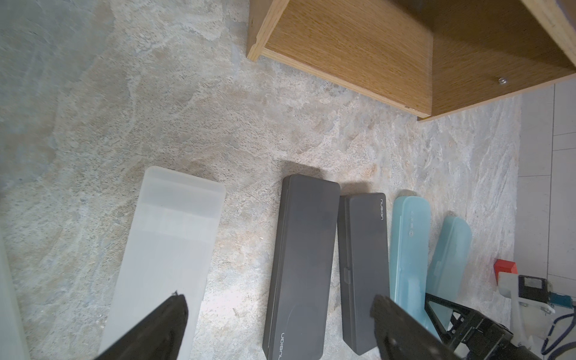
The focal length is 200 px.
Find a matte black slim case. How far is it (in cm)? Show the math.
Location: (295, 326)
Endpoints: (272, 266), (331, 272)
Apparent span = √((331 − 272)² + (272 − 266)²) = 59 px
Physical span ≈ 7.0 cm
Distance = focal length × physical span ÷ apparent span = 200 × 7.0 ÷ 59 = 23.7 cm
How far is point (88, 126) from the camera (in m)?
0.163
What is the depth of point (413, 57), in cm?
30.6
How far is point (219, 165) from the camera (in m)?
0.206
